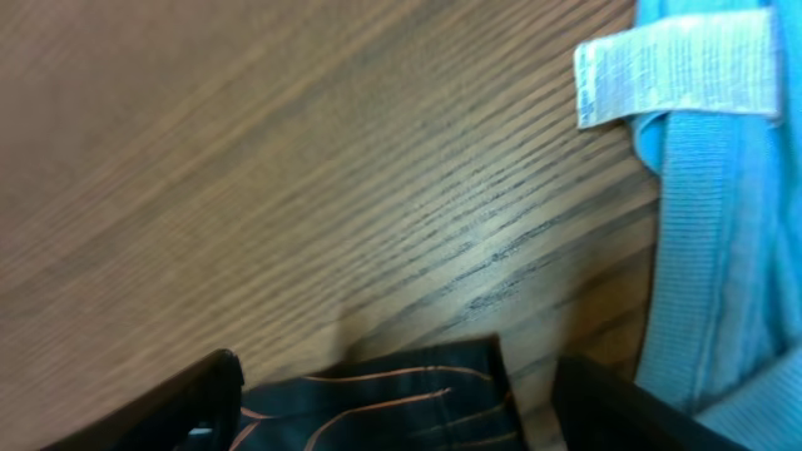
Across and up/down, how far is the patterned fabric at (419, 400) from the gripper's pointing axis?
Right 0.3 inches and down 1.2 inches.

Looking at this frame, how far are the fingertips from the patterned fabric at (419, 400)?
Roughly 1.5 inches.

